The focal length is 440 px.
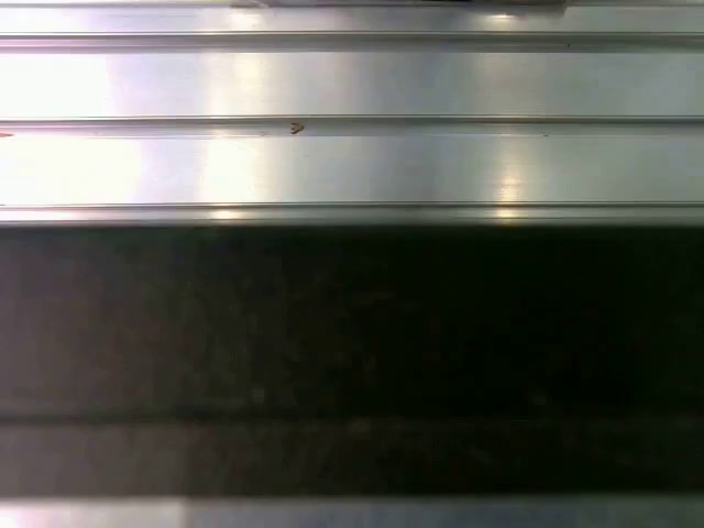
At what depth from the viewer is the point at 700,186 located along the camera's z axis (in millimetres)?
199

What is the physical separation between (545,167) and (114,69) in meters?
0.205

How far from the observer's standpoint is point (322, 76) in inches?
8.02

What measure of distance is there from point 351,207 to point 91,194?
119 mm

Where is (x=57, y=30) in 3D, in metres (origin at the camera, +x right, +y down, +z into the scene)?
(-0.135, -0.111, 0.200)

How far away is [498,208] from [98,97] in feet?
0.630

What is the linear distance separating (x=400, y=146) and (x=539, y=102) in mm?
69

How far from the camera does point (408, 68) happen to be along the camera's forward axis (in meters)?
0.204

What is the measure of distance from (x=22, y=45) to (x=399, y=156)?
0.182m

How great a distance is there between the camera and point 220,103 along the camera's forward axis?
202 mm

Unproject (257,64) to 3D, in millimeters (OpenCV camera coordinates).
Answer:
(-43, -96, 203)

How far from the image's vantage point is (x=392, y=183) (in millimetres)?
202

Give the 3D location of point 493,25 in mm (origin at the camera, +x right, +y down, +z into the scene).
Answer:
(68, -114, 203)

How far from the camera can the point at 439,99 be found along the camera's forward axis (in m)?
0.203

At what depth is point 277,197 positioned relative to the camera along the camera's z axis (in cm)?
20.0

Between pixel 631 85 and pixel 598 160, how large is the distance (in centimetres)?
4.0

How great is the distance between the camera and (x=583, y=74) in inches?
8.02

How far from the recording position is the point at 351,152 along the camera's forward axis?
0.665 feet
